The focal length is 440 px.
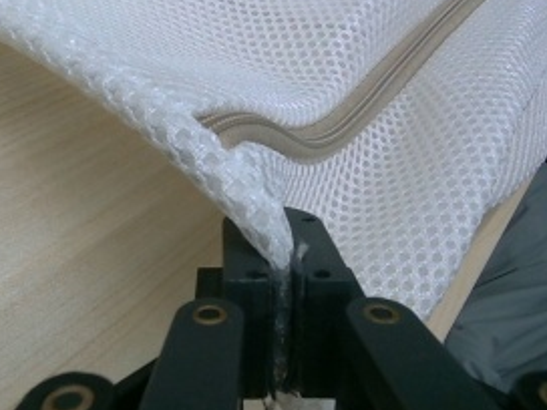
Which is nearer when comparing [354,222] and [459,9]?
[354,222]

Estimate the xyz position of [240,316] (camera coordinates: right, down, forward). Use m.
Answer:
(-0.005, 0.018, 0.069)

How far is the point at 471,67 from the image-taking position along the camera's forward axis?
0.192 metres

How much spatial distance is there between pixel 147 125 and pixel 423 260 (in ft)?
0.272

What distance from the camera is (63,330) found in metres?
0.108

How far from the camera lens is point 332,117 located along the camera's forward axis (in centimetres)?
16.1

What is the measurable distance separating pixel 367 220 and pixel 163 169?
6.8cm

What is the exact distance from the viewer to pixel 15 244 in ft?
0.367

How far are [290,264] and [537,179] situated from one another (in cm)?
32.5

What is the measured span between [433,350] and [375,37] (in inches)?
6.02

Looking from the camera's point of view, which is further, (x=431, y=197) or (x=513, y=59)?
(x=513, y=59)

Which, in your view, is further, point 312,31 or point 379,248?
point 312,31

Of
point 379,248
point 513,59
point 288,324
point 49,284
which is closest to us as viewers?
point 288,324

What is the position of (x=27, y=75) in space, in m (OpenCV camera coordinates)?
(-0.080, -0.042, 0.135)

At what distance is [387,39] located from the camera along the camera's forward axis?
190 mm

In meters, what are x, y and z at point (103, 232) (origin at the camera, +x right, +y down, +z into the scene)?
(-0.050, 0.008, 0.125)

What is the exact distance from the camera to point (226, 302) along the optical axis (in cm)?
7.3

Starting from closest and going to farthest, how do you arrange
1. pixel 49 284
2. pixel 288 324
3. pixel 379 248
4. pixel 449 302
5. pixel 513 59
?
pixel 288 324 < pixel 49 284 < pixel 379 248 < pixel 449 302 < pixel 513 59

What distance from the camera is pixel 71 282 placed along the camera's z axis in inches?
4.51

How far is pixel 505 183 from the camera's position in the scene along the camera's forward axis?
0.176 metres

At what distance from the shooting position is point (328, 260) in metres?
0.084

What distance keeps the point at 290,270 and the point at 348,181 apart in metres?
0.075
